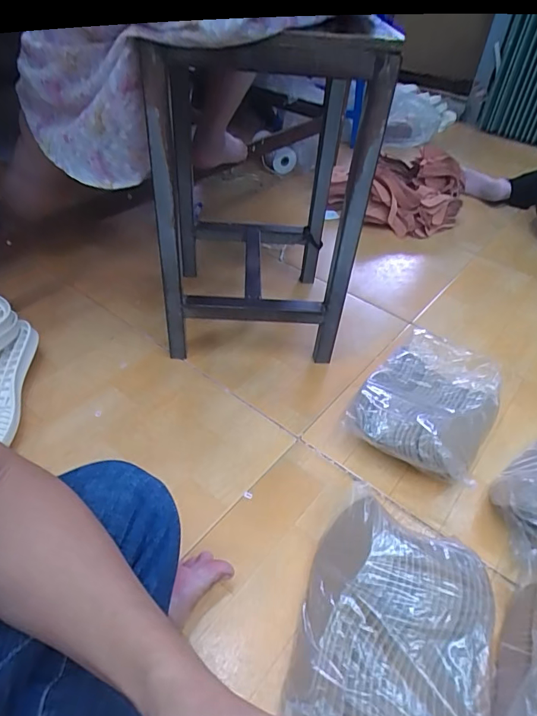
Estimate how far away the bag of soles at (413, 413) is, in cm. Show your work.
Endpoints: (369, 375), (488, 434)
Actual span ≈ 21.9 cm
Span in the image = √((488 − 369)² + (434 − 375)²) = 133 px
Focal length ≈ 460 px
Distance from the camera = focal length × actual span ÷ span in the image = 460 × 21.9 ÷ 133 = 75.7 cm
